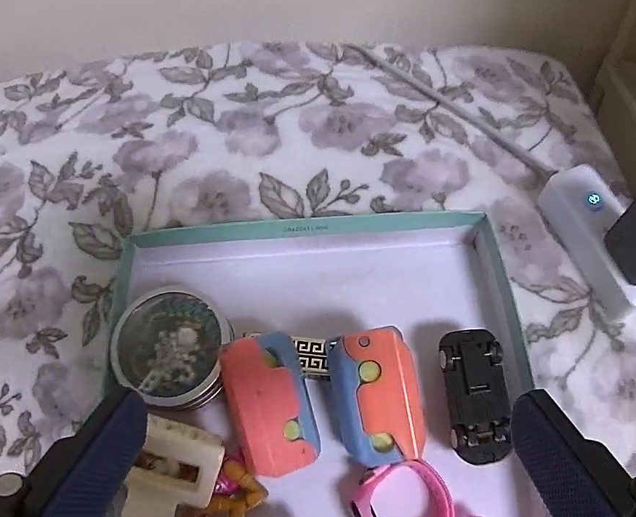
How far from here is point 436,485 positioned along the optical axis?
0.202 m

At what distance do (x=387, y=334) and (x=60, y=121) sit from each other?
368 millimetres

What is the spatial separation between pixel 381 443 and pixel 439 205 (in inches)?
6.88

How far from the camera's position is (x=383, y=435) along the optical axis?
0.686 feet

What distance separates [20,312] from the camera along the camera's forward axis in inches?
10.67

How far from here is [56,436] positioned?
0.228m

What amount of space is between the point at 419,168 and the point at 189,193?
0.567 ft

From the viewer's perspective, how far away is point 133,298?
26.4cm

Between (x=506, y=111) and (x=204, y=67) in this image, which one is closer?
(x=506, y=111)

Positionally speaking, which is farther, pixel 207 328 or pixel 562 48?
pixel 562 48

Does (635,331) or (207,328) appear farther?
(635,331)

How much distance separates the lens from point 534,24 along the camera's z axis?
0.410 m

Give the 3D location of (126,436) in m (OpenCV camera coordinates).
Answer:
(-0.045, 0.041, 0.092)

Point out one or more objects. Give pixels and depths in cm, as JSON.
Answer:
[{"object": "black-and-gold patterned strip", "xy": [312, 355], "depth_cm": 23.8}, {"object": "pink watch", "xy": [405, 510], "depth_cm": 20.7}, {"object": "black toy car", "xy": [476, 406], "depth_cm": 21.4}, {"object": "shallow teal-rimmed tray", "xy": [309, 229], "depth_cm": 27.5}, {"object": "white power strip", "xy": [590, 230], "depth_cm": 26.7}, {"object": "round tin", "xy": [171, 355], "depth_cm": 22.6}]

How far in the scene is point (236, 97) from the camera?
37.6 centimetres

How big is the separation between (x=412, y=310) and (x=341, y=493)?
11.6 cm

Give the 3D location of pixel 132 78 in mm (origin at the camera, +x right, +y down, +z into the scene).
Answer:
(-186, -180, 396)

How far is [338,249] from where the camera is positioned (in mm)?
289
